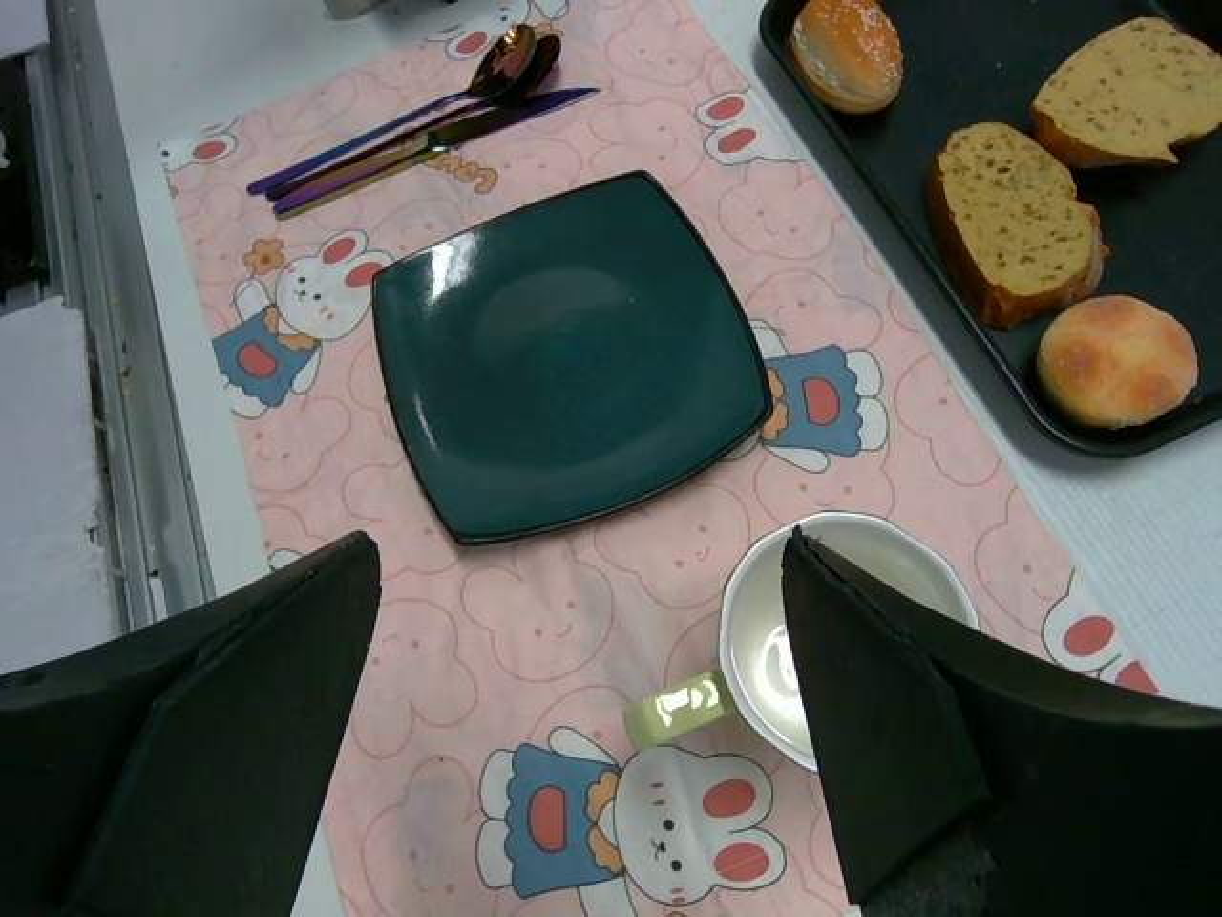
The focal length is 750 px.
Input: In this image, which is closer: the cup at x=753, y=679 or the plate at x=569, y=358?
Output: the cup
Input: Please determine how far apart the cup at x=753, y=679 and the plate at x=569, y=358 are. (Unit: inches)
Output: 7.9 in
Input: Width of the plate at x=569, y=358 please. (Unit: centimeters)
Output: 18.5 cm
